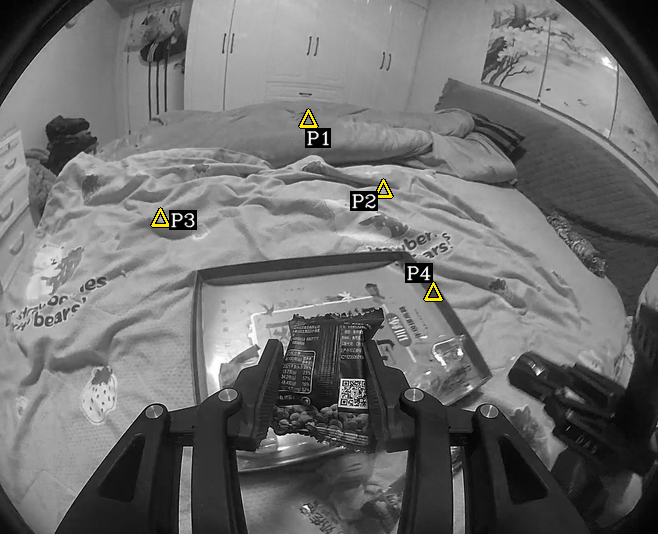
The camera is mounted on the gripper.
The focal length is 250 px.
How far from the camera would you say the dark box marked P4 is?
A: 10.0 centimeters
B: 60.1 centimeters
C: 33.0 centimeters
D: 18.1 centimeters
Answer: C
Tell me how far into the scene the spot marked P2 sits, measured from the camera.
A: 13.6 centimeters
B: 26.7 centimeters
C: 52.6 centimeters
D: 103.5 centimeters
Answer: C
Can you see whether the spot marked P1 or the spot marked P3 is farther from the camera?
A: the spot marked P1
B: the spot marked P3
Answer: A
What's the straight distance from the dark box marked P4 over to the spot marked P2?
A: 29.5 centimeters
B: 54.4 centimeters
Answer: A
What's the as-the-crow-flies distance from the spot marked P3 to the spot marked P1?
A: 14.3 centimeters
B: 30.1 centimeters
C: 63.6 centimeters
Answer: C
